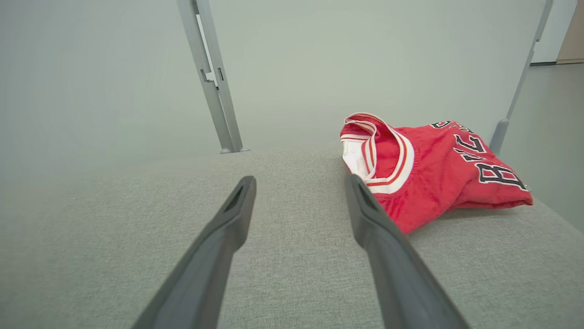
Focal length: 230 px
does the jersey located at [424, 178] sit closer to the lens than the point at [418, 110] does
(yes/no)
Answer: Yes
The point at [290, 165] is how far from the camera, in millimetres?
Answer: Roughly 402 millimetres from the viewpoint.
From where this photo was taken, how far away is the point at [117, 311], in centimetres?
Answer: I'd estimate 20.7 centimetres.
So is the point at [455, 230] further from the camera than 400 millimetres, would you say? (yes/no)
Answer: No
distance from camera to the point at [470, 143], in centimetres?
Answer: Maybe 30.2 centimetres.
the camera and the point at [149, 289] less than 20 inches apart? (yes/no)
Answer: Yes
